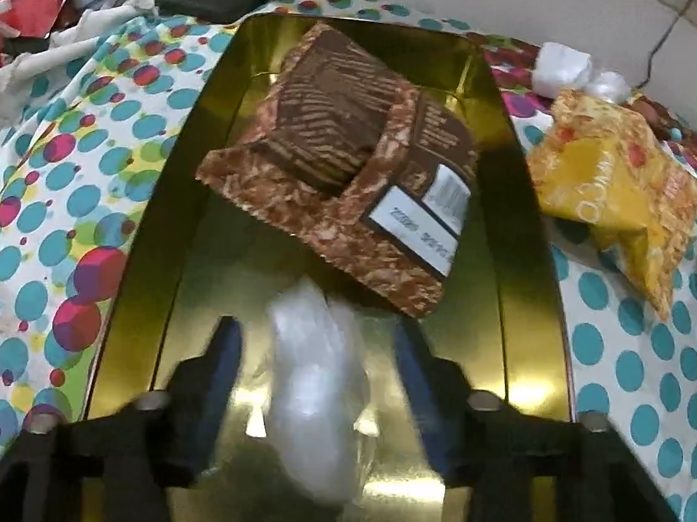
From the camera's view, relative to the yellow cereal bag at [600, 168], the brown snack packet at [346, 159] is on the left.
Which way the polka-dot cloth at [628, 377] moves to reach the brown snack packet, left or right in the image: left.
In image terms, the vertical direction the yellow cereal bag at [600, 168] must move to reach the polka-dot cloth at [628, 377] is down.
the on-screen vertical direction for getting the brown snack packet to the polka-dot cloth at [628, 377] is down
